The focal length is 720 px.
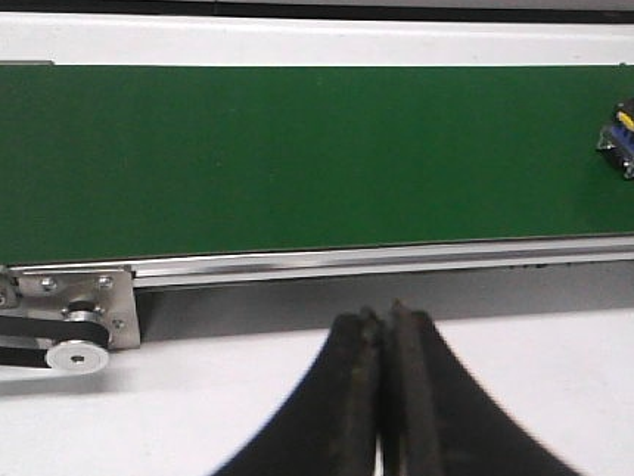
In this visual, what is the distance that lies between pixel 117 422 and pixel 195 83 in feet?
0.64

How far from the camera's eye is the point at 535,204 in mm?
388

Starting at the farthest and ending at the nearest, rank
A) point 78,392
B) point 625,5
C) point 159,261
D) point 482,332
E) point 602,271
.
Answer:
point 625,5
point 602,271
point 482,332
point 78,392
point 159,261

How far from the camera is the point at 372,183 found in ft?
1.29

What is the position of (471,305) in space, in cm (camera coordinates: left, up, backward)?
(-9.2, -4.1, -42.9)

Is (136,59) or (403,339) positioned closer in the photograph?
(403,339)

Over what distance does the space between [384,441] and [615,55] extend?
0.58 m

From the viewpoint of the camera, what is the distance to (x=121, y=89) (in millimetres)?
430

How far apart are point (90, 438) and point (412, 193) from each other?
0.20m

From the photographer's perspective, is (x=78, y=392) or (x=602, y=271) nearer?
(x=78, y=392)

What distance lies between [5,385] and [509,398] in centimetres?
25.9

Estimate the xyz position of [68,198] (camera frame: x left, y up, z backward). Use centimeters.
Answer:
(12.3, 2.0, -37.3)

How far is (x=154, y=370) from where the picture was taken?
1.286 feet

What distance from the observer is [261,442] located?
8.0 centimetres

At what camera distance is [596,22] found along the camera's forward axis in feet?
2.10

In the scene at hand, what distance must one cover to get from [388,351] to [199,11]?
54.9 centimetres

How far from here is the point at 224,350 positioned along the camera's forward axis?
0.40m

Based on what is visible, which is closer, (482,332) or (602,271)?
(482,332)

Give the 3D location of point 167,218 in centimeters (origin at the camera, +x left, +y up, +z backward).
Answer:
(7.4, 1.0, -36.8)

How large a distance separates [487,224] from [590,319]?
0.344 ft

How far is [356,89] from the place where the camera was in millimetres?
446

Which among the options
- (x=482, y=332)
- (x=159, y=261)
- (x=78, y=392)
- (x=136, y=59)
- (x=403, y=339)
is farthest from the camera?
(x=136, y=59)

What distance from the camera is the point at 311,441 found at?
0.259 feet
